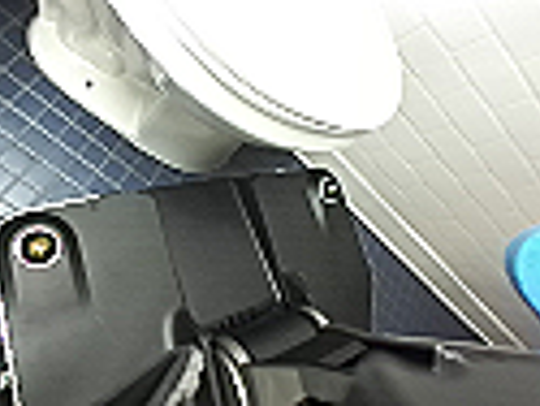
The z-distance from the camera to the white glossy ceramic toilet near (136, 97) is 878 millimeters.
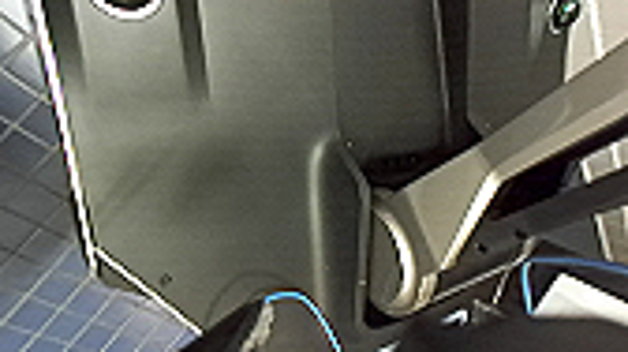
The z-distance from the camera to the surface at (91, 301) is 547 millimeters.
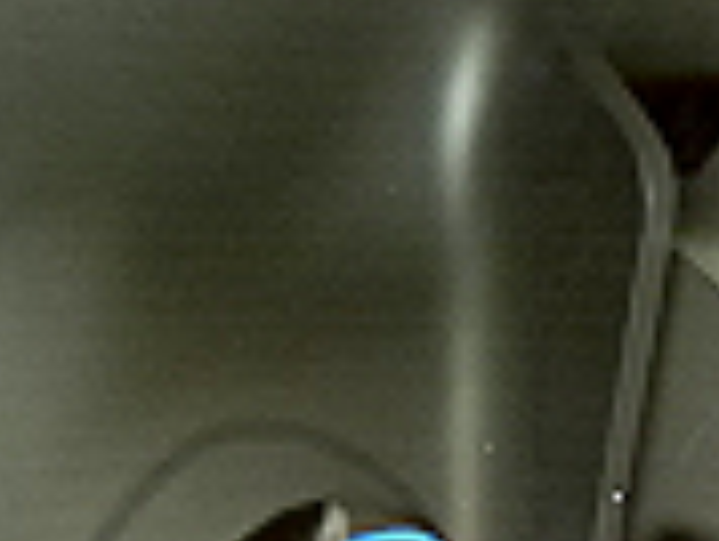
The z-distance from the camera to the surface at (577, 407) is 196 millimeters.
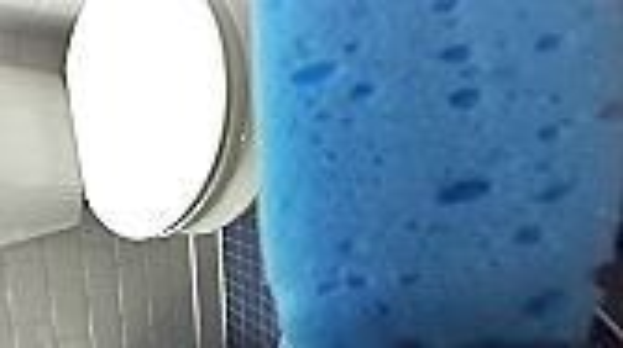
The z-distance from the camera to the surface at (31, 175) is 626 millimeters.
